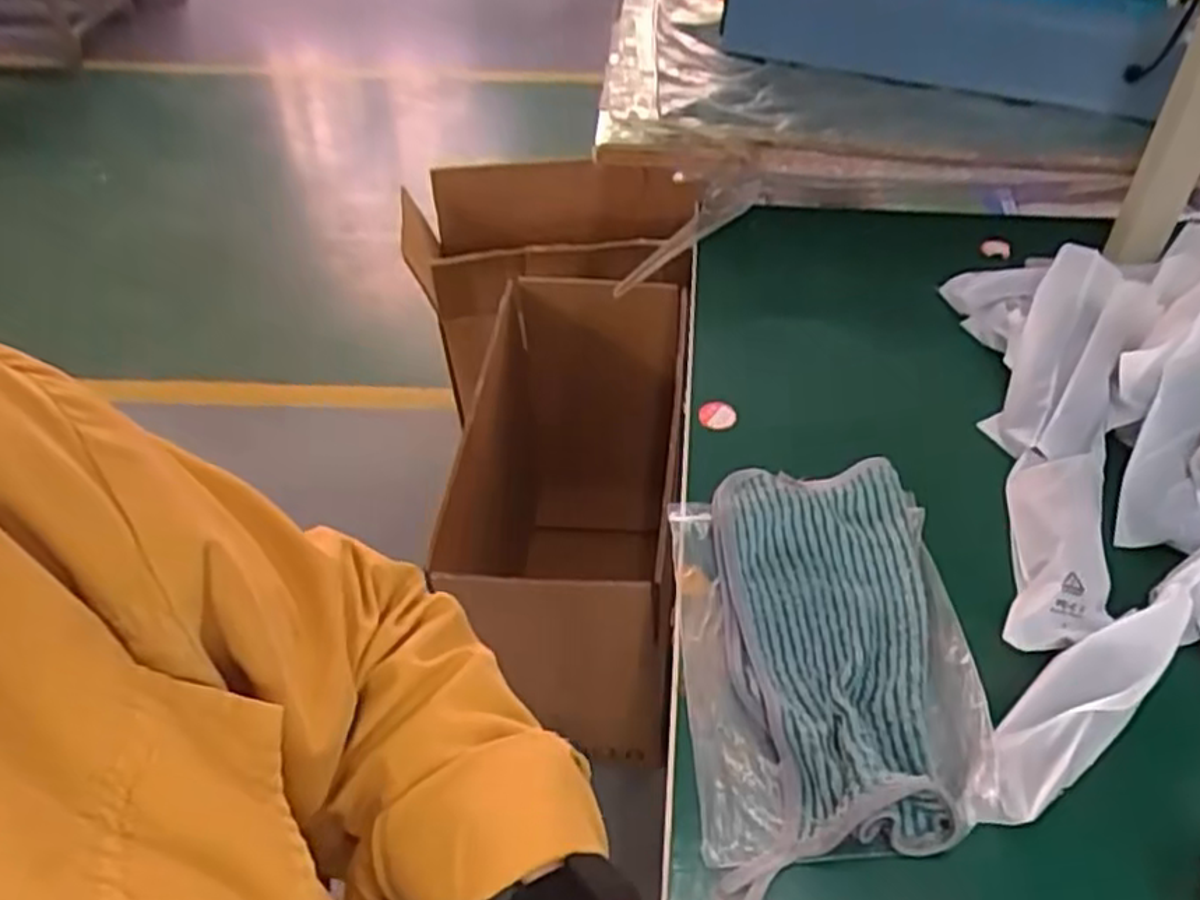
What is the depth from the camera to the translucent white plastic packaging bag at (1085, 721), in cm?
41.8
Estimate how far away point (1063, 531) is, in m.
0.477
